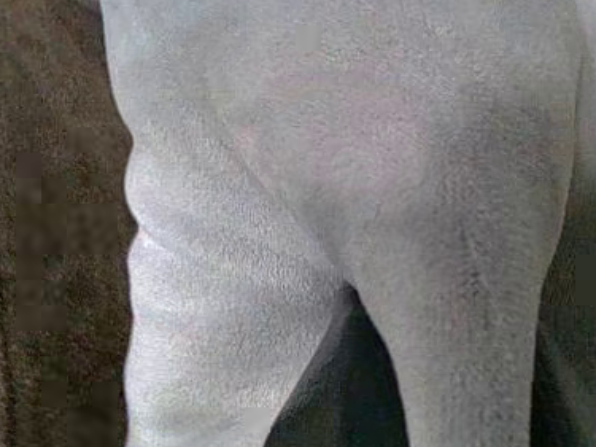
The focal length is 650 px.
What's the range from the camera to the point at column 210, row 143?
Approximately 4.3 inches
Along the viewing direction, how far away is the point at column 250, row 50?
Approximately 3.7 inches
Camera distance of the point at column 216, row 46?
Approximately 4.0 inches
